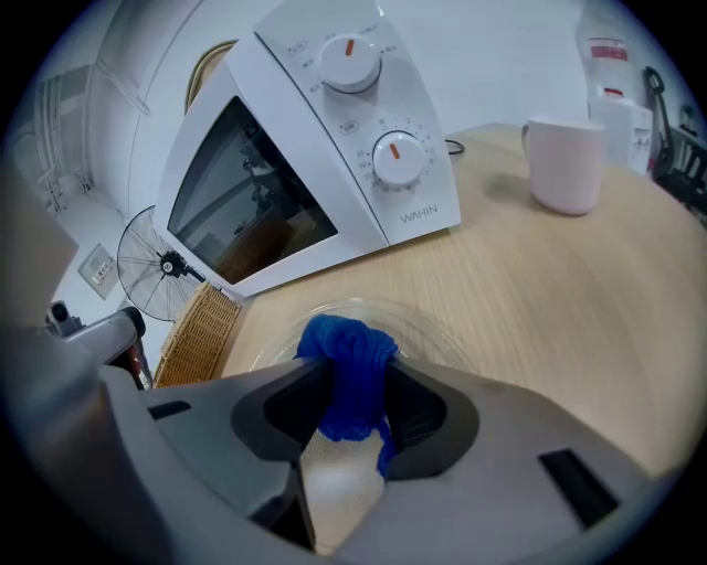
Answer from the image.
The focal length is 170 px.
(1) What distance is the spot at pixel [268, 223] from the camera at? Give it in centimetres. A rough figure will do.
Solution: Its depth is about 18 centimeters.
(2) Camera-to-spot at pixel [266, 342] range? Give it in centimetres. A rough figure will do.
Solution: 21 centimeters.
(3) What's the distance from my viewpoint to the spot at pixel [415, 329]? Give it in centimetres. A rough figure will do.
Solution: 13 centimeters from the camera.
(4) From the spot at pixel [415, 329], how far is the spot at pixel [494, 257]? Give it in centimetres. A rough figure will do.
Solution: Close to 10 centimeters.
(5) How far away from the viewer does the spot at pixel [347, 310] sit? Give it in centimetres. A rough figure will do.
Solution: Roughly 18 centimeters from the viewpoint.
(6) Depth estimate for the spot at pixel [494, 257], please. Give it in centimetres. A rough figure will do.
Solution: 13 centimeters.
